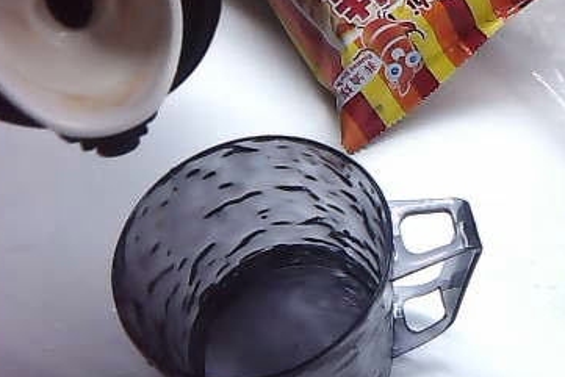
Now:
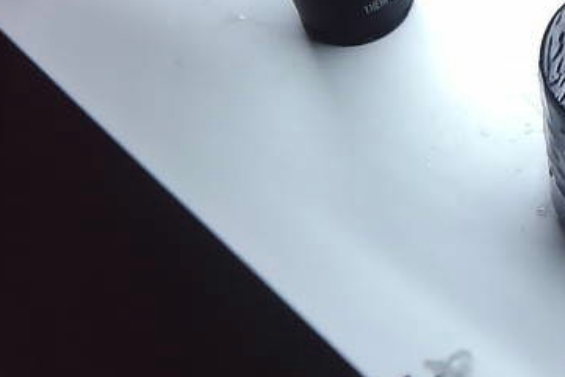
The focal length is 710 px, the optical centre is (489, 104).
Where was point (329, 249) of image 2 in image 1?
out of view
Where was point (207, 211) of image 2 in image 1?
out of view
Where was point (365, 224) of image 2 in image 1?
out of view
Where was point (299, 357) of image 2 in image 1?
out of view
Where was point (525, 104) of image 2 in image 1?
hidden
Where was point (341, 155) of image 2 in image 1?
out of view
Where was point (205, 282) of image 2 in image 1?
out of view
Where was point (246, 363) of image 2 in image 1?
out of view
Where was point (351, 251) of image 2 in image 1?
out of view
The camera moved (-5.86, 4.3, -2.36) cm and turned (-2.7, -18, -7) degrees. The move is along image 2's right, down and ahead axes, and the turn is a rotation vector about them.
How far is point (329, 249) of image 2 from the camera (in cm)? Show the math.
Match in image 1: out of view, so can't triangulate
Depth: about 31.5 cm
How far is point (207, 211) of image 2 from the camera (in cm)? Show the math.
Match in image 1: out of view, so can't triangulate
Depth: about 33.2 cm
